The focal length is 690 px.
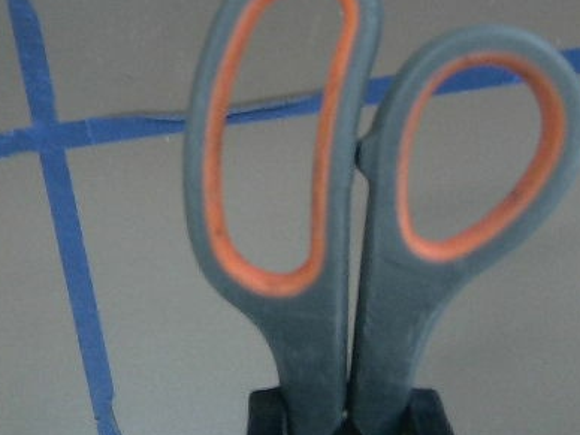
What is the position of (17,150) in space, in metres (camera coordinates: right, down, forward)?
(-0.102, -0.025, 0.258)

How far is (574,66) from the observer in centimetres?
25.8

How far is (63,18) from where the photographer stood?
24.7cm

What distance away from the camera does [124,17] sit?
0.248 m

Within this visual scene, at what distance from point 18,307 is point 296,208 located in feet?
0.378

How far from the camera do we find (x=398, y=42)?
0.254 metres

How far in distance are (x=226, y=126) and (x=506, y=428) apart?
17.1cm

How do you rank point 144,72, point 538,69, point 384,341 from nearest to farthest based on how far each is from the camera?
point 384,341 < point 538,69 < point 144,72

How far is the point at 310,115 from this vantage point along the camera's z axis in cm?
25.9

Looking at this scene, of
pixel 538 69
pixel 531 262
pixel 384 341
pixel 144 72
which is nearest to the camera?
pixel 384 341

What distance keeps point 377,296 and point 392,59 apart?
0.138m

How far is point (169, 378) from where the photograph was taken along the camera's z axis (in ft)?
0.930

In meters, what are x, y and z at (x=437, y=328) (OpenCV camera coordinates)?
(0.059, 0.045, 0.283)

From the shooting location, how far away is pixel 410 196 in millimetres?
268

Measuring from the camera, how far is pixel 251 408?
15.3 centimetres

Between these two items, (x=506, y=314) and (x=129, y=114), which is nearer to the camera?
(x=129, y=114)

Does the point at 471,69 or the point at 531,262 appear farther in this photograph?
the point at 531,262

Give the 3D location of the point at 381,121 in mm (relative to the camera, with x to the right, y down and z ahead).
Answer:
(18, -19, 138)

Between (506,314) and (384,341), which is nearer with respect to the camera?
(384,341)

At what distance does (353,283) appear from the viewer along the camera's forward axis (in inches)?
9.68

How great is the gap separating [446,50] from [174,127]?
139 millimetres

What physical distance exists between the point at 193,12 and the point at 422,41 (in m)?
0.085

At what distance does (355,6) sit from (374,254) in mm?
93
